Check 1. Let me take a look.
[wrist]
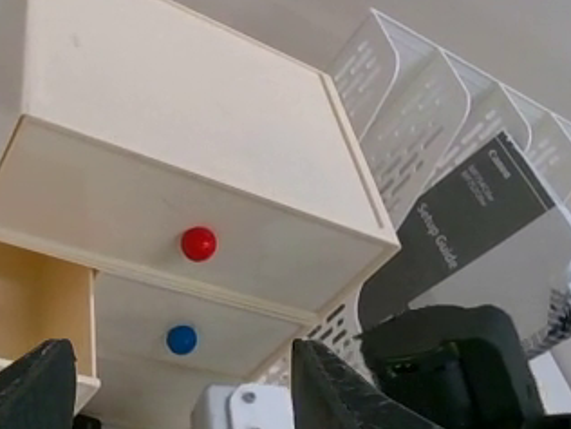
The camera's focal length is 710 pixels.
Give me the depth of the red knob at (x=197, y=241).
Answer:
14.6 in
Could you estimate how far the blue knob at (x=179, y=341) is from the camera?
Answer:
16.9 in
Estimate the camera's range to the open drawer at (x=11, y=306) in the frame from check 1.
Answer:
15.9 in
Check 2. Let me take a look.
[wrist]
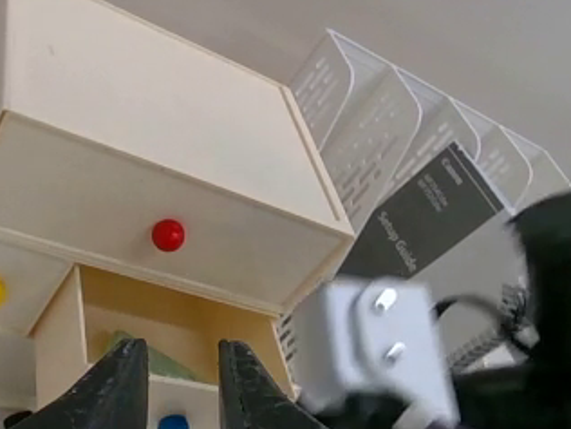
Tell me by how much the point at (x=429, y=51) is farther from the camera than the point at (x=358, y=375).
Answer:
23.2 in
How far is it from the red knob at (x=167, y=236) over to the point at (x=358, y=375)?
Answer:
7.8 in
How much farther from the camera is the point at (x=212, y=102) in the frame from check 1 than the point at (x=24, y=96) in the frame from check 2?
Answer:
2.3 in
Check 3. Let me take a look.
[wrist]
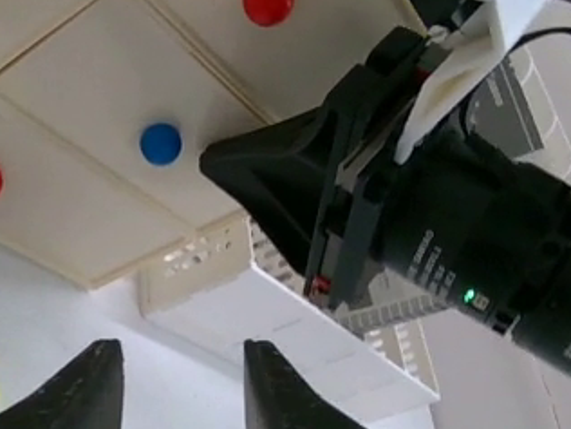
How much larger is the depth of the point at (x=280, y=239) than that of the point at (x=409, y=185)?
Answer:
2.8 in
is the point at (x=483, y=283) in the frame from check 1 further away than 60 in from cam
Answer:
No
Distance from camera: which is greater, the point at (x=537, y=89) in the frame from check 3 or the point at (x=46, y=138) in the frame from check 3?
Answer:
The point at (x=537, y=89) in the frame from check 3
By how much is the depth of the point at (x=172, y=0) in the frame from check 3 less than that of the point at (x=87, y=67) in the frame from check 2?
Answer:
5.5 in
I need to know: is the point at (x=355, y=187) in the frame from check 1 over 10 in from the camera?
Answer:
Yes
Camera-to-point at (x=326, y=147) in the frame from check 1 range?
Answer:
17.7 in
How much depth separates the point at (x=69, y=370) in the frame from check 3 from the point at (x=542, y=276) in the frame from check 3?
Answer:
4.6 in
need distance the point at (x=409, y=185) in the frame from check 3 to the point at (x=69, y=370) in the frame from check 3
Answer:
6.0 in
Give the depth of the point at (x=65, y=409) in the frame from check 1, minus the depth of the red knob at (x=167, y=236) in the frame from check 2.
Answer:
-10.4 in
